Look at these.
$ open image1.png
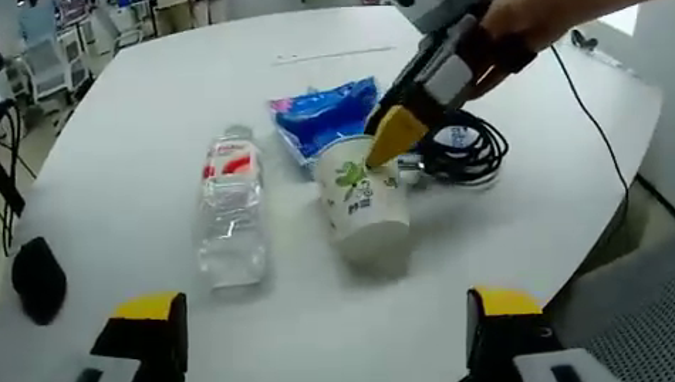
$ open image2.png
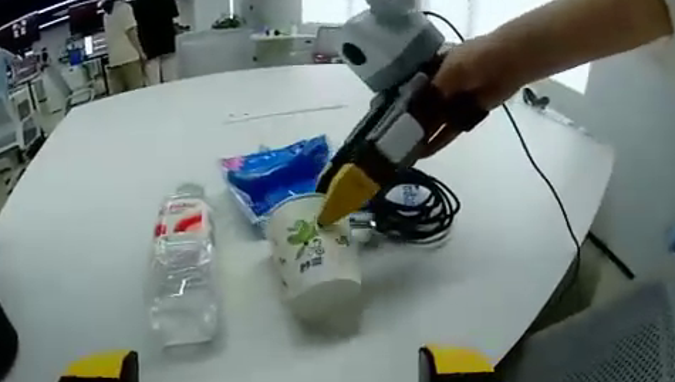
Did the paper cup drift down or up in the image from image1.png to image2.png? down
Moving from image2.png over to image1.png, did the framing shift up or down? down
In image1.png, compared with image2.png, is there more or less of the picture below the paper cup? more
